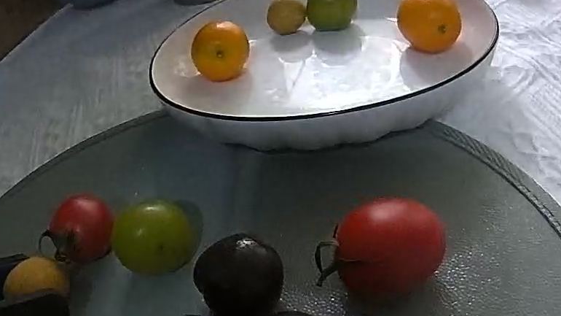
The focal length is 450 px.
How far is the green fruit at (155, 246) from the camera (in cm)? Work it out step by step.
True size ≈ 2.6 cm
Edges: (141, 203), (164, 273)
Size in the image = √((164 - 141)² + (273 - 203)²) = 74 px
Distance = focal length × true size / size in the image = 450 × 2.6 / 74 = 15.8 cm
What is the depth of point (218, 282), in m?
0.13
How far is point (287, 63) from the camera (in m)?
0.24
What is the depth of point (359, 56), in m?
0.23
